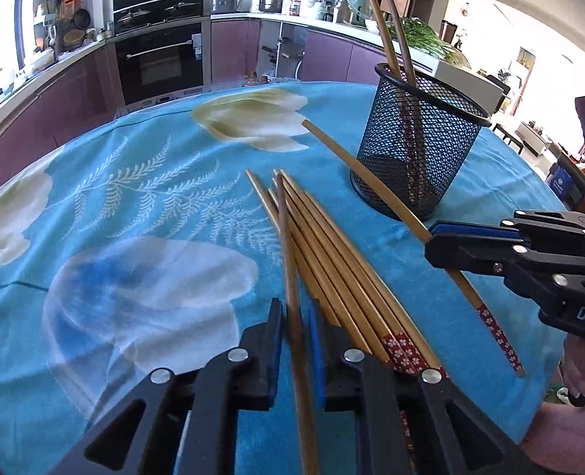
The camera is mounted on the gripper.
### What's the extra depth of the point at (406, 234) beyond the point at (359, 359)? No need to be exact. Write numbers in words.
ninety-seven millimetres

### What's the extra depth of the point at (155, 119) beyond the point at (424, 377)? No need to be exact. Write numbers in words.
one hundred fifty-two millimetres

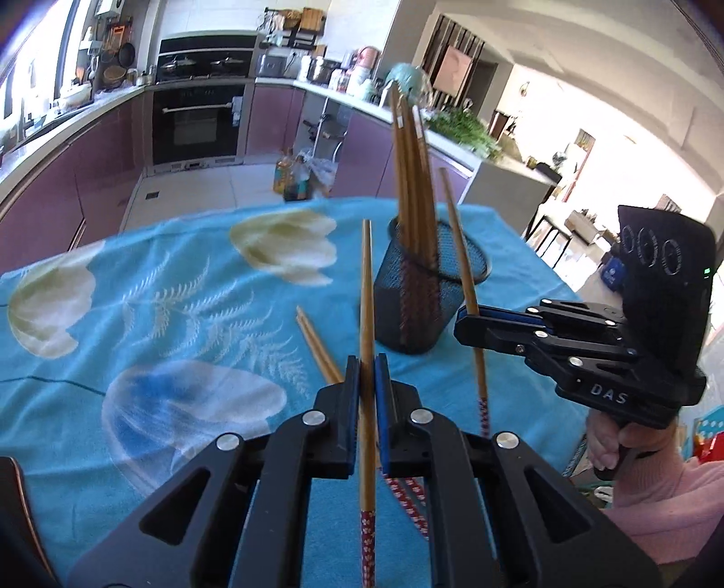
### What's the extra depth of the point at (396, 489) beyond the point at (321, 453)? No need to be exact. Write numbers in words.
eighty-nine millimetres

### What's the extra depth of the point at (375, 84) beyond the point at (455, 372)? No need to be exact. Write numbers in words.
one thousand millimetres

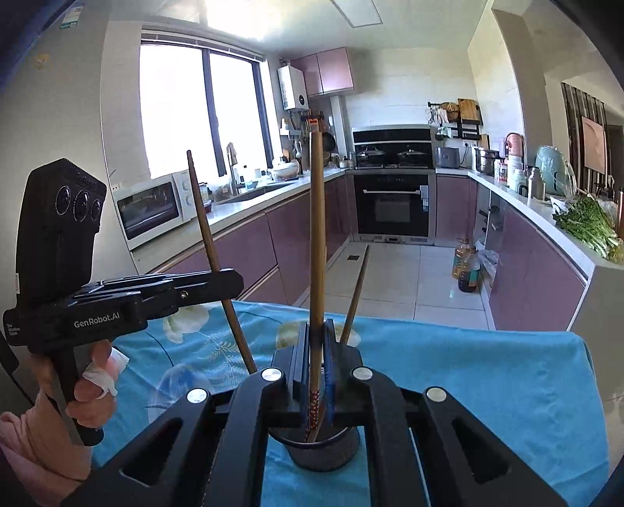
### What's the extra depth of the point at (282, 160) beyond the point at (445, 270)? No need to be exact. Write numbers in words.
three hundred seventy-eight millimetres

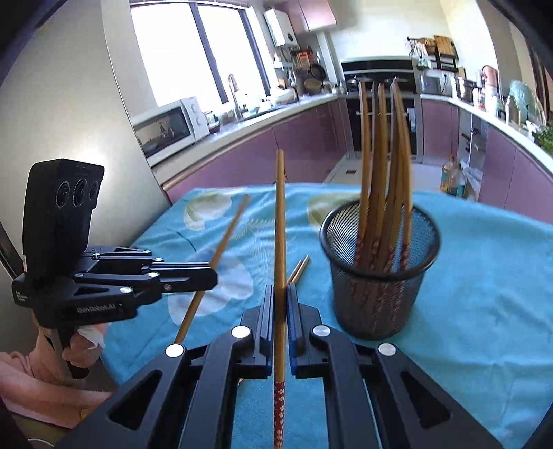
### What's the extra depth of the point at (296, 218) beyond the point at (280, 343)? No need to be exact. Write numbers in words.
two hundred thirty-one millimetres

